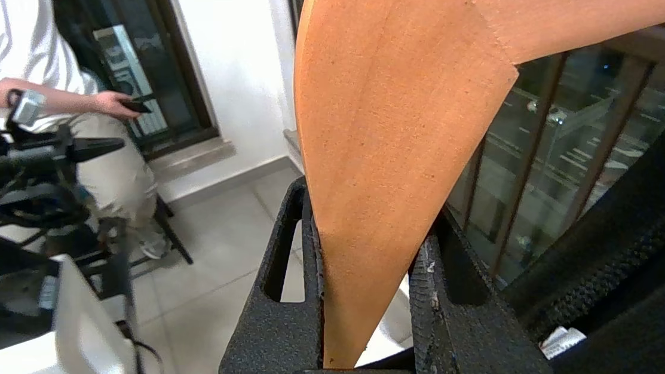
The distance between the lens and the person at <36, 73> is 1.2 m.
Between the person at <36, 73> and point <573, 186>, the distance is 1.5 m.
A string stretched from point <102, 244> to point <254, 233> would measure 1.1 m.
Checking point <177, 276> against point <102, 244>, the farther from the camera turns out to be point <177, 276>.
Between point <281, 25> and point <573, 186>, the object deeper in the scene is point <281, 25>.
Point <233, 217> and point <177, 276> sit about 0.4 m from each other.
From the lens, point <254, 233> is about 1.8 m away.
